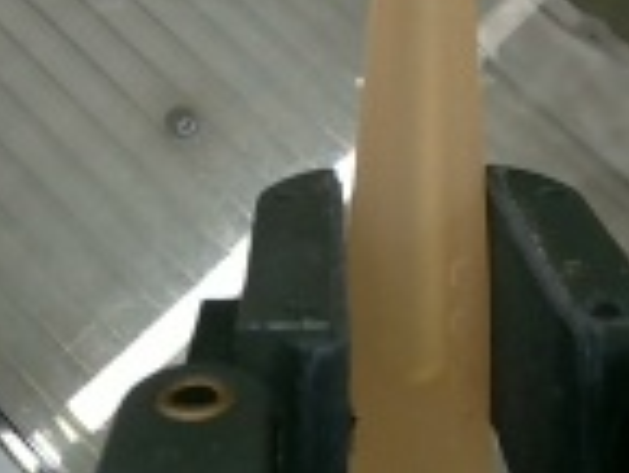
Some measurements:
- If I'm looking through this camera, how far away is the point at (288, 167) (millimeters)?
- 233 mm.
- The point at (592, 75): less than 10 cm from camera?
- Nope.
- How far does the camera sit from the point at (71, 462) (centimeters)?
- 20.2 cm.
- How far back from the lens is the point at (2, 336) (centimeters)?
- 21.1 cm.
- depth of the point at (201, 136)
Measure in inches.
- 9.2 in.
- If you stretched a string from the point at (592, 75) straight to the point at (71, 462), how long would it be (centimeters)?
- 14.9 cm.
